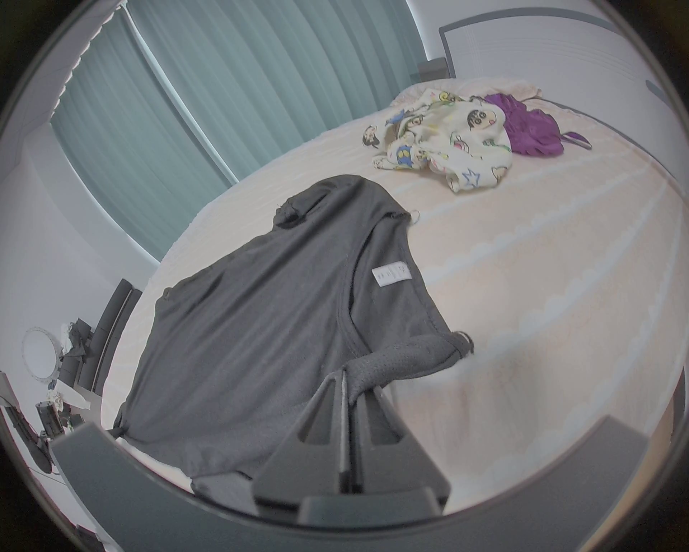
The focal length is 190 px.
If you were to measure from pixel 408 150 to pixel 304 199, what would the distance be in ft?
0.61

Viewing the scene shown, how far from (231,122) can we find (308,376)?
1.69m

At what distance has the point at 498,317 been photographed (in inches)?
4.36

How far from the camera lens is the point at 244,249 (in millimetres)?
294

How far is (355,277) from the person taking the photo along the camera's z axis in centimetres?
17.5

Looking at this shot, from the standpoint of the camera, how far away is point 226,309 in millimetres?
217

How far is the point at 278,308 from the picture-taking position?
0.19m

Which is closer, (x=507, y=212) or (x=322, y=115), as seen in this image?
(x=507, y=212)

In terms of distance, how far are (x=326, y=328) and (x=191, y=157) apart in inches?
72.64

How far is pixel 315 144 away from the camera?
76.2 centimetres

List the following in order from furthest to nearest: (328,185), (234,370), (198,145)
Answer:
(198,145) → (328,185) → (234,370)

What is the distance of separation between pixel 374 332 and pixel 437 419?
7.4cm

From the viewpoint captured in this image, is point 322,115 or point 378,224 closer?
point 378,224

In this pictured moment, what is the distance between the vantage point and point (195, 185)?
1.26 m

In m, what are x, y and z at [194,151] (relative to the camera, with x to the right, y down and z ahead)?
(-1.205, -1.003, 1.055)

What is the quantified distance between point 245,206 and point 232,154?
1118mm

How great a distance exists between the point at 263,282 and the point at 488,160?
333mm

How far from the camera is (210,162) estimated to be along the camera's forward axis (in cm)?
116.1

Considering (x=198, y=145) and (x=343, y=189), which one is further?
(x=198, y=145)

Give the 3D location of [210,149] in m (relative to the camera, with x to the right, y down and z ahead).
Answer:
(-1.057, -0.998, 1.089)

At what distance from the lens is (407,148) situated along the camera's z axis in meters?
0.23

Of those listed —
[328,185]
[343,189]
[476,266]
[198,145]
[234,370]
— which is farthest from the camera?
[198,145]

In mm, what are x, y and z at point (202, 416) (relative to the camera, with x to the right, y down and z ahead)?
(-154, 152, 140)
